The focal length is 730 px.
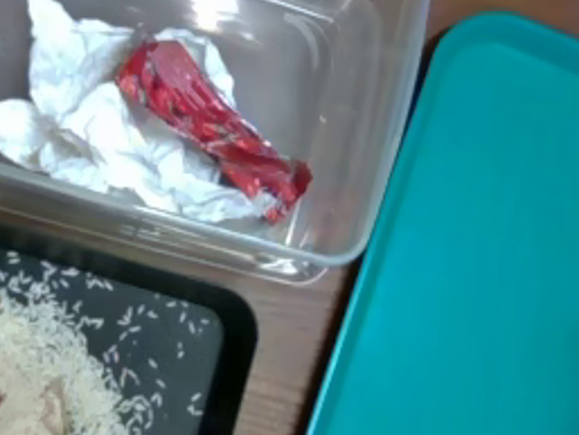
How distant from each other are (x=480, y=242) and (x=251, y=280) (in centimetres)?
15.0

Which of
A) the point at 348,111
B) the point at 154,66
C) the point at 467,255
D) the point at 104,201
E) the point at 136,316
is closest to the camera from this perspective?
the point at 104,201

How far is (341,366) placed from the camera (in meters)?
0.452

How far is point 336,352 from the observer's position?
1.475 feet

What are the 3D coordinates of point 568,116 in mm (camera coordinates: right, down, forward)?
(177, -65, 529)

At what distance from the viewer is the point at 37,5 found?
16.12 inches

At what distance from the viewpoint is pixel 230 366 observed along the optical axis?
0.433 m

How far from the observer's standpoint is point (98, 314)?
41.6 cm

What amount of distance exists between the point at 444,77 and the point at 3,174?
29.6 cm

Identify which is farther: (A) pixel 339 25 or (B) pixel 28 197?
(A) pixel 339 25

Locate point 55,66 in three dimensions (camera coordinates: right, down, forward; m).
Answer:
(-0.130, -0.084, 0.396)

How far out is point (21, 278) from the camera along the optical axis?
1.330 ft

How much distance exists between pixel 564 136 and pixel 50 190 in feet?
1.122

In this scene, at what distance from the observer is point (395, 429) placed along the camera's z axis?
461mm

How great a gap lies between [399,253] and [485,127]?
102 millimetres

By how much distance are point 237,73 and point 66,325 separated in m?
0.188

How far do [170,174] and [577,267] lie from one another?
0.914ft

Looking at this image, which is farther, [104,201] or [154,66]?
[154,66]

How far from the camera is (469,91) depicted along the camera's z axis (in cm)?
51.1

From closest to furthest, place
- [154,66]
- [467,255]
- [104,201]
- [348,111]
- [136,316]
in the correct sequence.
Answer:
[104,201], [154,66], [136,316], [348,111], [467,255]

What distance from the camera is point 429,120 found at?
499 millimetres

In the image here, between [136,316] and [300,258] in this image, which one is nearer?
[300,258]

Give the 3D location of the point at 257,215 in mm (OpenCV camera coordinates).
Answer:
(-19, -1, 418)
